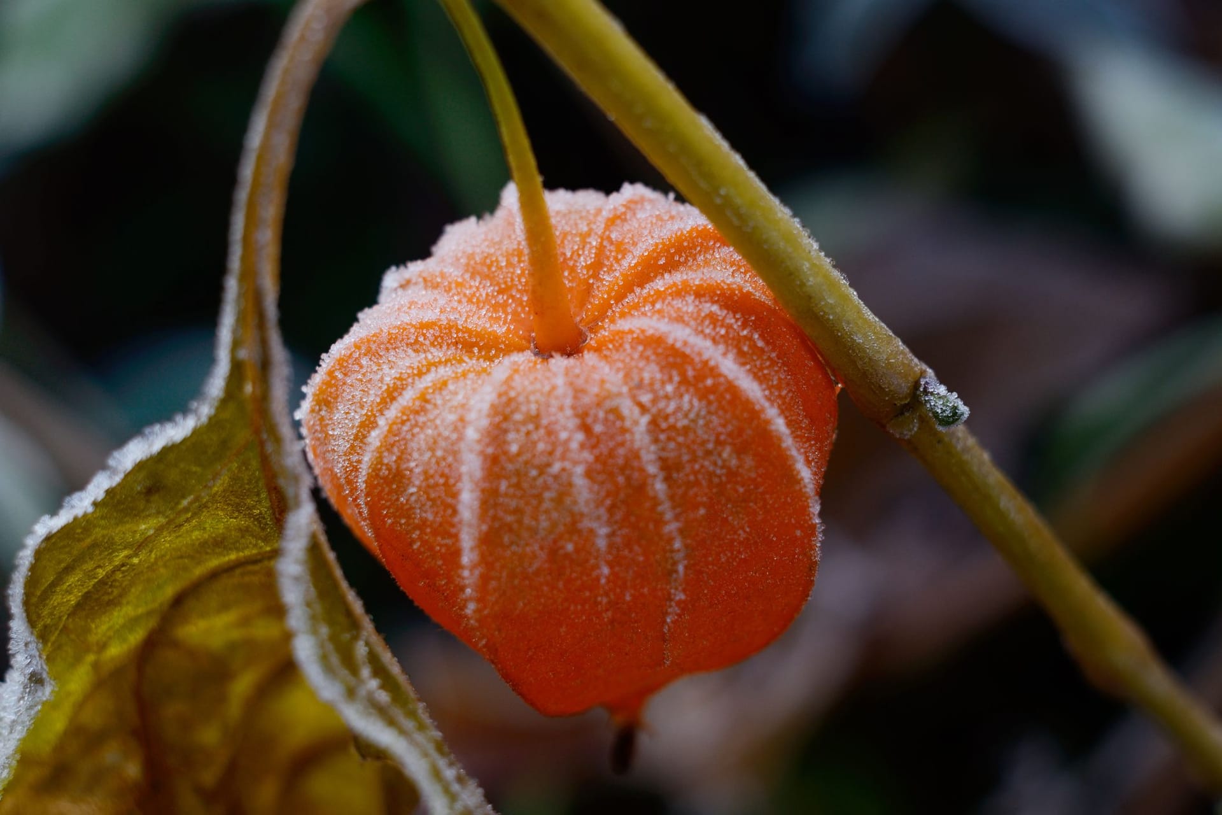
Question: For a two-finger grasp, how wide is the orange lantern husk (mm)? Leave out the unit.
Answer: 43

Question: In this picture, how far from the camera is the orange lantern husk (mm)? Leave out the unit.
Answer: 124

